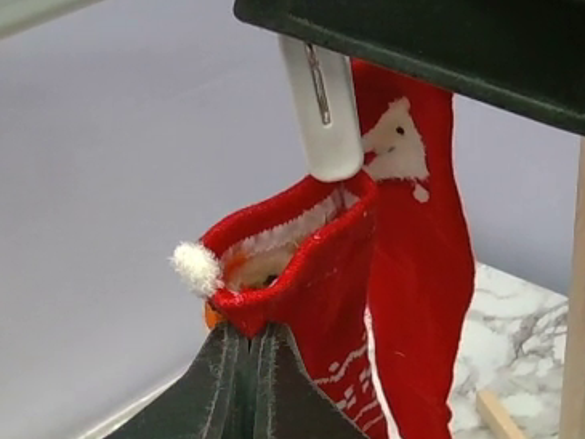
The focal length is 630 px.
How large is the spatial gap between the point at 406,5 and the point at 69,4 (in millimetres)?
67

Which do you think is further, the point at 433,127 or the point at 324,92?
the point at 433,127

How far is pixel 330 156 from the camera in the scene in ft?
0.52

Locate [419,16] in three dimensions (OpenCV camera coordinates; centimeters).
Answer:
(2.6, -4.2, 13.4)

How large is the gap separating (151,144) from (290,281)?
49.9 centimetres

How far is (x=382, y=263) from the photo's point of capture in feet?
0.70

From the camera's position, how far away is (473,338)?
671mm

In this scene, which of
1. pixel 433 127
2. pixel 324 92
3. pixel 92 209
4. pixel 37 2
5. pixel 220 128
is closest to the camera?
pixel 37 2

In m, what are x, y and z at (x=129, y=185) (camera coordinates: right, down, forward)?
(-0.159, -0.033, 0.610)

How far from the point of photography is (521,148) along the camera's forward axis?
72.9 cm

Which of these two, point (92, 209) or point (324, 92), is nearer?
point (324, 92)

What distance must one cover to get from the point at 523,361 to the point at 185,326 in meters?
0.36

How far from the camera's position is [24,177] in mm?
544

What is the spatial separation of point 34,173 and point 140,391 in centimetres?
27.3

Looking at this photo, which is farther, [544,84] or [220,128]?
[220,128]

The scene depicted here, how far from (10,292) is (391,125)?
1.589 feet

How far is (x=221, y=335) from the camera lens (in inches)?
5.03

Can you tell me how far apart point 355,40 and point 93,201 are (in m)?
0.50

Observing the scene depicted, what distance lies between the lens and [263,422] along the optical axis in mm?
84

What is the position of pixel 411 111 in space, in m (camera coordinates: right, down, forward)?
(0.034, -0.031, 0.183)

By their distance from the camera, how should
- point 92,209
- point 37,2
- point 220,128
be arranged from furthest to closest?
point 220,128 → point 92,209 → point 37,2

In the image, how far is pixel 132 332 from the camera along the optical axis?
658 millimetres

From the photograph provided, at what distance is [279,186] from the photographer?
28.74 inches
